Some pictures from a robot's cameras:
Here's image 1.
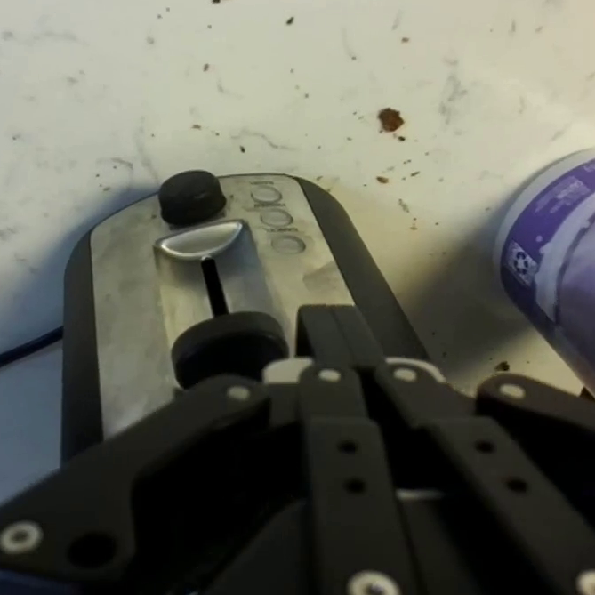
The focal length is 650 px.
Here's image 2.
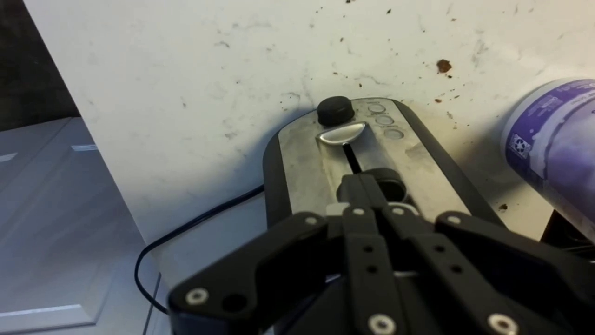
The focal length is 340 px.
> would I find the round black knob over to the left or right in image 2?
Right
